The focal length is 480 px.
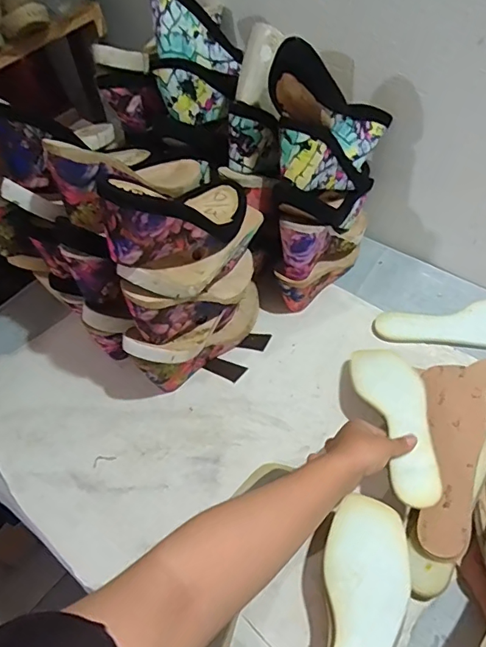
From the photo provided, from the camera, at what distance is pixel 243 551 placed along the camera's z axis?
370 mm

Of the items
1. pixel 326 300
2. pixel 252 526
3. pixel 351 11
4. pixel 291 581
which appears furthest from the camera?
pixel 326 300

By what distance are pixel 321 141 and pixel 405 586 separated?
0.494 m

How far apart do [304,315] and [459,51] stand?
15.83 inches

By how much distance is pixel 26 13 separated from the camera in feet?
2.257

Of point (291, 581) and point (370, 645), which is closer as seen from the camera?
point (370, 645)

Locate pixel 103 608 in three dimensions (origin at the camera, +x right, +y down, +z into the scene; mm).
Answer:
(-83, 171, 289)

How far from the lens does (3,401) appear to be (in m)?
0.696

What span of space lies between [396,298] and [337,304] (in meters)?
0.094

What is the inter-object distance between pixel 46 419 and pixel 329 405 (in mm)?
394

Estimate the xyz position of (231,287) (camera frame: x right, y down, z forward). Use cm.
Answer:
(-1.6, -4.9, 65.9)

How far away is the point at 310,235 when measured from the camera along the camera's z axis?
2.087 feet

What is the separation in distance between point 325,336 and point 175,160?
0.339 meters

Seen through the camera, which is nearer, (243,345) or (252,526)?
(252,526)

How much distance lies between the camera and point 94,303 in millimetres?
609

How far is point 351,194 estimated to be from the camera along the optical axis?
70.5 centimetres

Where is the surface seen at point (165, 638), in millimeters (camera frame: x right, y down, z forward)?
(-47, 191, 293)

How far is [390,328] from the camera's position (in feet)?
2.371

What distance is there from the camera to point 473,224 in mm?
725

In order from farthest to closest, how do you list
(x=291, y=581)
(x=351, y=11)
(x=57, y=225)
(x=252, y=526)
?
1. (x=351, y=11)
2. (x=57, y=225)
3. (x=291, y=581)
4. (x=252, y=526)

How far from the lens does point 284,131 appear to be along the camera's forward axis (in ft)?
1.911

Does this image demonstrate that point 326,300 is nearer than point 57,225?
No

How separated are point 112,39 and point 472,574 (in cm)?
97.4
